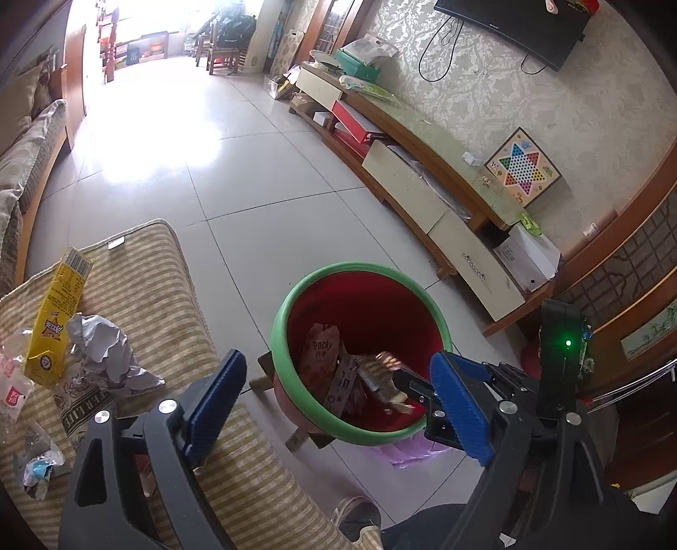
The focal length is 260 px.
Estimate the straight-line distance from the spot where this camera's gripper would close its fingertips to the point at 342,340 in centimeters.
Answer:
38.2

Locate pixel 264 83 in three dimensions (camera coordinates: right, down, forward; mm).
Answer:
(-700, -1886, 1817)

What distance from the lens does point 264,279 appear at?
802 millimetres

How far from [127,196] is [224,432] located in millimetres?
1090

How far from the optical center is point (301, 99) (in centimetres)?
136.6

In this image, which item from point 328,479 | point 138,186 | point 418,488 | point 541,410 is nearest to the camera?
point 541,410

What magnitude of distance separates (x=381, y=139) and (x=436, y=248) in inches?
22.54

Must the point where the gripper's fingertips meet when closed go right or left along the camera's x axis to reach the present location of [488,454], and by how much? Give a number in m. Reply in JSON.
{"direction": "right", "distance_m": 0.046}

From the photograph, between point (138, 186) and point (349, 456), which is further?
point (138, 186)

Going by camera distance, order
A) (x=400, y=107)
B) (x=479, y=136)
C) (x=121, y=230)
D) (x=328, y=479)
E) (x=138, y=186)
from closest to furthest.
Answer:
(x=328, y=479), (x=121, y=230), (x=138, y=186), (x=479, y=136), (x=400, y=107)

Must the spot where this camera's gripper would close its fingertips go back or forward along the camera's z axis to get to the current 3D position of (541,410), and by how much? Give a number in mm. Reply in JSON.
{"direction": "back", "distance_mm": 19}

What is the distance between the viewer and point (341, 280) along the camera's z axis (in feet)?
1.247

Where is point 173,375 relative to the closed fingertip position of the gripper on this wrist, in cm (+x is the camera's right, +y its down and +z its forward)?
(-15.1, 4.7, 6.2)

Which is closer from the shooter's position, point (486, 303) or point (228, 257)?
point (228, 257)

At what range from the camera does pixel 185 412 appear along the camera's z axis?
68mm

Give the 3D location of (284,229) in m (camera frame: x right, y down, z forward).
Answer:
(-0.203, -0.205, 0.938)

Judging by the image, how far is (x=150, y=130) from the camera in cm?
102.2

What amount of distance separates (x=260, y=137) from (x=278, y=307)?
1046 mm

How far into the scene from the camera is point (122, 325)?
193mm

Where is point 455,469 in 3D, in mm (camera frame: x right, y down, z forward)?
(394, 622, 649)

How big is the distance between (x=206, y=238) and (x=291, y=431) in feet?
2.198

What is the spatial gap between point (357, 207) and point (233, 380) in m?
1.131

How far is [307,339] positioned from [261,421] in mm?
319

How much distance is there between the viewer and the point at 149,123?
1.053m

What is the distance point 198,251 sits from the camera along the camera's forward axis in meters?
0.767

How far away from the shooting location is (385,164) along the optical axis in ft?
3.568

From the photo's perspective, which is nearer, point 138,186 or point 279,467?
point 279,467
